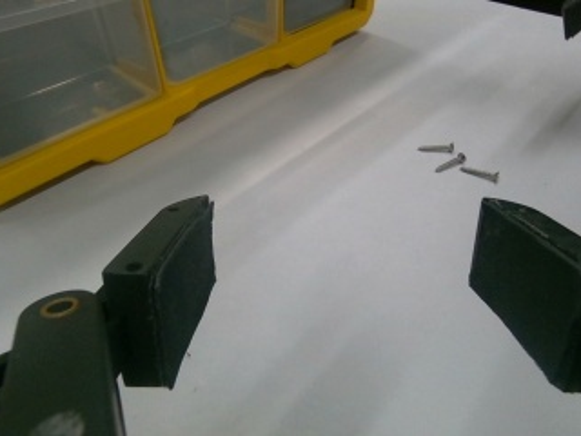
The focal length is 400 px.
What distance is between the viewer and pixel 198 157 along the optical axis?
270 mm

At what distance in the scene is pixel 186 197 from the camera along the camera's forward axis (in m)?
0.243

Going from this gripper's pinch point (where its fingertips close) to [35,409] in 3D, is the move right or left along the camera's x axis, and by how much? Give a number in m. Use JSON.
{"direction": "left", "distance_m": 0.044}

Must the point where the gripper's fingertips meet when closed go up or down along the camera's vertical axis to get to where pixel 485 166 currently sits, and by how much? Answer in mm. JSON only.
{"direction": "up", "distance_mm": 38}

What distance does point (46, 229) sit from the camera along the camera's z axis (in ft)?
0.729

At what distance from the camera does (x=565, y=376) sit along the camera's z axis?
72mm

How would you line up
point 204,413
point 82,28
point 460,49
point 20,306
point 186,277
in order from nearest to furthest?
point 186,277
point 204,413
point 20,306
point 82,28
point 460,49

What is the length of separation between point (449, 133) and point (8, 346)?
29.5 cm

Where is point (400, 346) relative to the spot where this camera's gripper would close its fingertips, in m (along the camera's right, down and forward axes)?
(0.036, 0.056, 0.064)

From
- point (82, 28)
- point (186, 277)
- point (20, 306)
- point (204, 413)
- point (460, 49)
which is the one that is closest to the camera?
point (186, 277)

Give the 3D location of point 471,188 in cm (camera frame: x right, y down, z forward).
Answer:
(11.7, -1.9, 25.1)

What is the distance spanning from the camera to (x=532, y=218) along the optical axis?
0.085 meters

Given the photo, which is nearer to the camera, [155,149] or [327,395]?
[327,395]

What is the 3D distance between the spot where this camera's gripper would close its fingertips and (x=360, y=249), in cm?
10.8

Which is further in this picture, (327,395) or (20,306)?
(20,306)

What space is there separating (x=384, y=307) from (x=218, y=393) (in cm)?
8.4

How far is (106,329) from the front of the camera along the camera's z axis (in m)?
0.064

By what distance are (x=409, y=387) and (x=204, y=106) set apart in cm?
25.1

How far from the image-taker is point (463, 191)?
0.814 feet

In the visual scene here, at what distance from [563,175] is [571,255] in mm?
234

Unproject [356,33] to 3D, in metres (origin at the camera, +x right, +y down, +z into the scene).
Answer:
(0.072, -0.199, 0.422)

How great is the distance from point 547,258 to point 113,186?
9.36 inches

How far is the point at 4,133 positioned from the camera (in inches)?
8.48

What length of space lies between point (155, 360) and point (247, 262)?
137 mm

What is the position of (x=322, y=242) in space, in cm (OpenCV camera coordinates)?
(1.8, 1.4, 21.8)

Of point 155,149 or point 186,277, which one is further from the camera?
point 155,149

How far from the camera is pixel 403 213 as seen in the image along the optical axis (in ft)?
0.768
